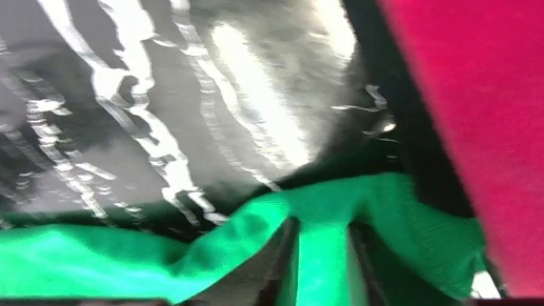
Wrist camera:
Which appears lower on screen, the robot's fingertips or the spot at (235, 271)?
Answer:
In the frame, the spot at (235, 271) appears lower than the robot's fingertips.
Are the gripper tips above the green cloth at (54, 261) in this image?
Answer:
Yes.
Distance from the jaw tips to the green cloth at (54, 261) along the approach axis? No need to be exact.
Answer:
About 0.03 m along the axis.
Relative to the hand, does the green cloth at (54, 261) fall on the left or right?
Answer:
Left, judging by the image.
